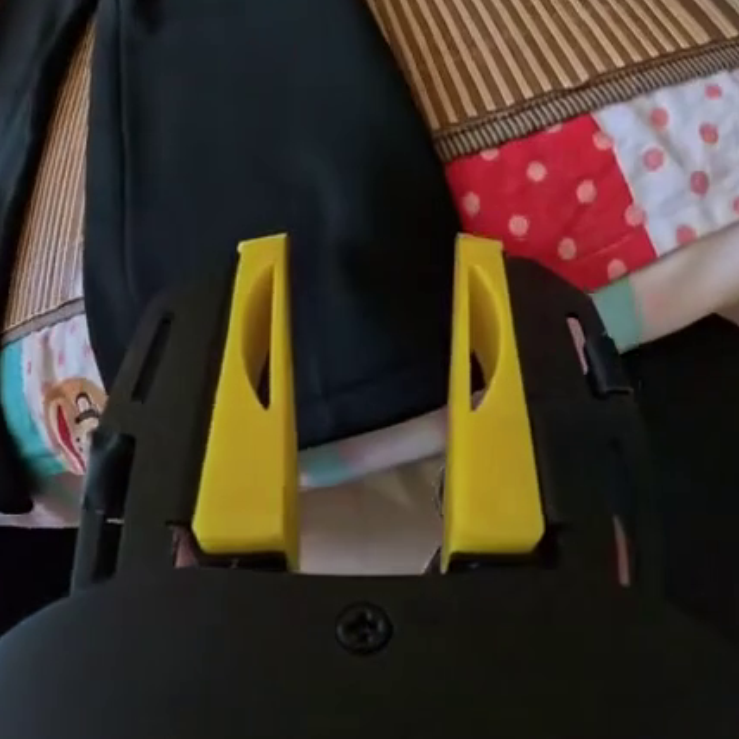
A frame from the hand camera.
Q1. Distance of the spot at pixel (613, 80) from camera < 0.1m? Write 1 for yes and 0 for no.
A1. 0

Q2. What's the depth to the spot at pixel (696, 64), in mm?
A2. 175

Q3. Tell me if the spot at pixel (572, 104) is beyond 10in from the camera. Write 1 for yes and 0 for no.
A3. 0

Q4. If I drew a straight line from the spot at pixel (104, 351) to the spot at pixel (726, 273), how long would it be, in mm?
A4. 345

